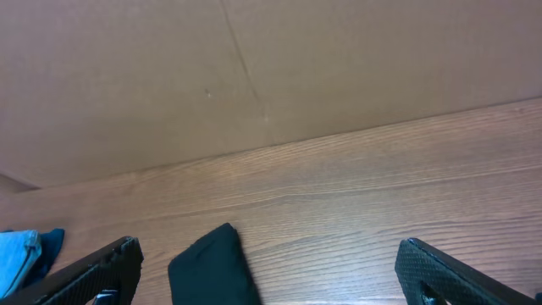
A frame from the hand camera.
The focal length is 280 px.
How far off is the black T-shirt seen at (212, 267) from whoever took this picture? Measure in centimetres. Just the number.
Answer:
56.0
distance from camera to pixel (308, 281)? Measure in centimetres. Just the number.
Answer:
52.4
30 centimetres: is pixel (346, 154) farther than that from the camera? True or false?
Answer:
True.
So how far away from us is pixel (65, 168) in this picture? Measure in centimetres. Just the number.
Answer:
83.1
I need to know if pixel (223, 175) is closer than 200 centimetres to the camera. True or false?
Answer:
True.
